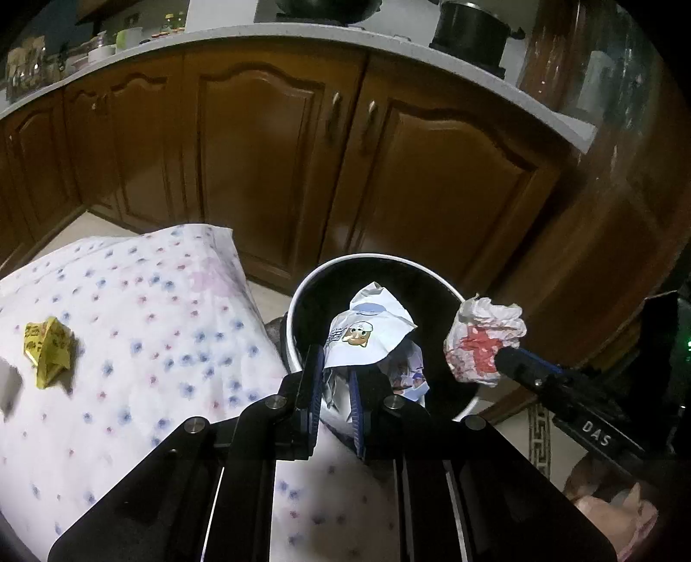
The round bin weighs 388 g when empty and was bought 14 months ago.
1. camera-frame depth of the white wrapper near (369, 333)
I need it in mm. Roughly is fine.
It's about 122mm away.
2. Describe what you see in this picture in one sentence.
In a kitchen with brown cabinets, black gripper fingers are in front of a round bin holding crumpled wrappers, beside a table with a spotted white cloth and a crumpled yellow item on it, while another black gripper on the right is by a crumpled white-and-red piece.
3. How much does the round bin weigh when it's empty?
The round bin weighs 388 g when empty.
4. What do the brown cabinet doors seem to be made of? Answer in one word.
Wood
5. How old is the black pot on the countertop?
I can't tell the pot's age from a photo.
